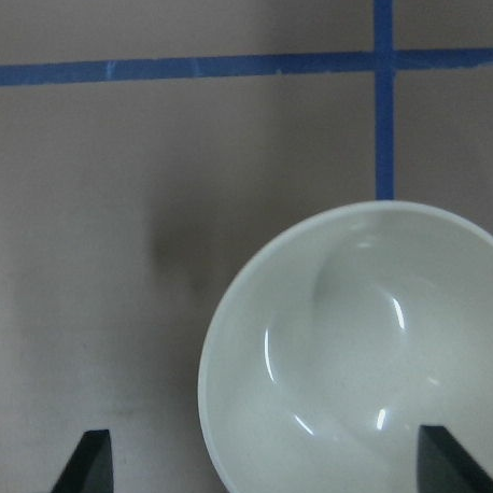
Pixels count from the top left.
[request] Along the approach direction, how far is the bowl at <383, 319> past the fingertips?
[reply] ~4.4 in.
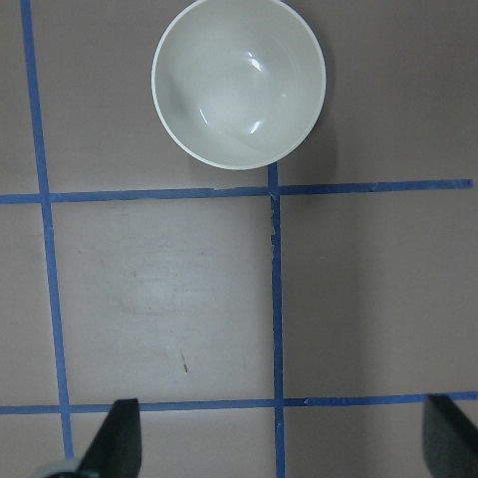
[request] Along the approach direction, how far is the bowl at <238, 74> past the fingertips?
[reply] ~12.8 in.
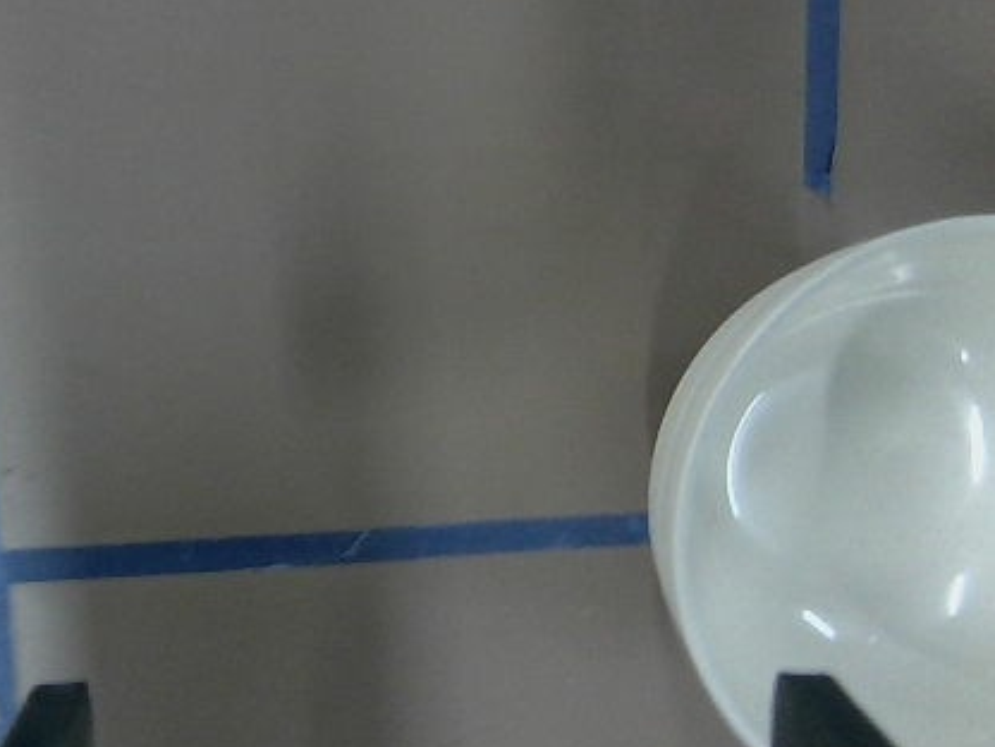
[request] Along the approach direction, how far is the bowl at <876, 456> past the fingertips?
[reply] ~6.5 in.
